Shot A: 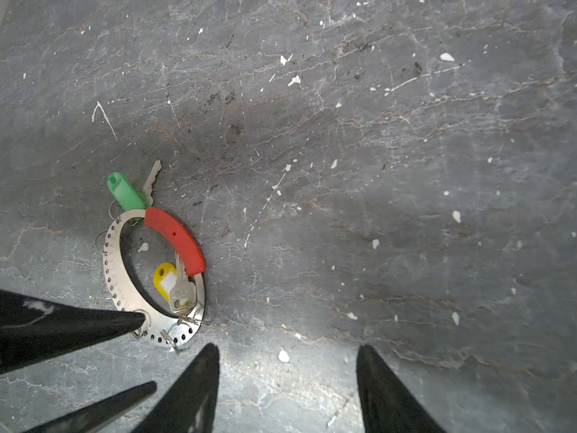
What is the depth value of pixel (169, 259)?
roughly 219mm
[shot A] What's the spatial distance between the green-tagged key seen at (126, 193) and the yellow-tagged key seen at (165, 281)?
roughly 89mm
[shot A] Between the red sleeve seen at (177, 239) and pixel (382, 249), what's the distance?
roughly 166mm
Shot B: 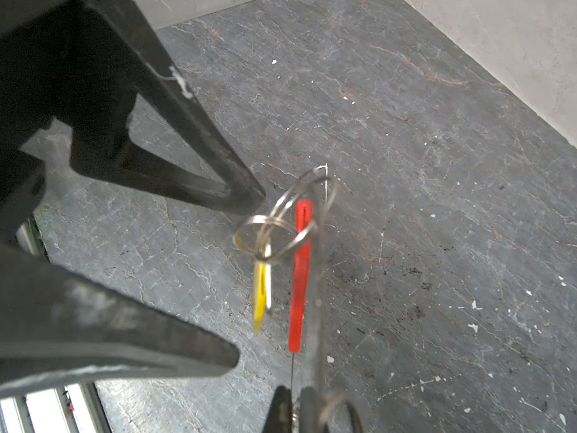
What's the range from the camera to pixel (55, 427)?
roughly 259mm
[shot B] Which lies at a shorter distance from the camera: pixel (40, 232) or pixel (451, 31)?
pixel (40, 232)
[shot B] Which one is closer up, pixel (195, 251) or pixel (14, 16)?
pixel (14, 16)
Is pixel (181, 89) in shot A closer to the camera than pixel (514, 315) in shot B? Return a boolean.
true
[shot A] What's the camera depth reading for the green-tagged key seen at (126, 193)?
roughly 230mm
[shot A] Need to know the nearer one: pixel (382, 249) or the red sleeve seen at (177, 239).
pixel (382, 249)
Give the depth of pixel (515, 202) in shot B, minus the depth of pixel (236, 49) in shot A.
170mm
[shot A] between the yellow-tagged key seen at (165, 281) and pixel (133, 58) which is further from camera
pixel (133, 58)
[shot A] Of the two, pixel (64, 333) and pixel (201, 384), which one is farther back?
pixel (64, 333)
